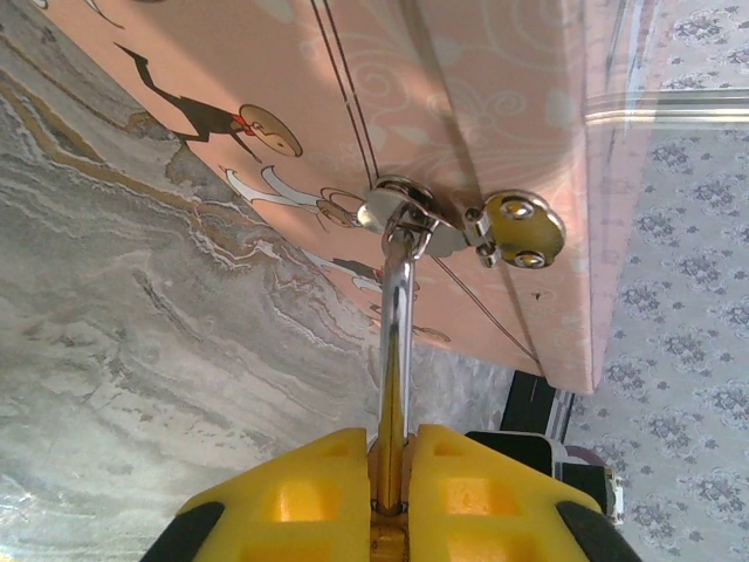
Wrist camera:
(1) I need to know whether the hasp @ (x=404, y=212) is less than 9 cm from the hand's fingertips.
Solution: Yes
(2) The pink tin @ (x=468, y=94) closer than 20 cm to the fingertips?
Solution: Yes
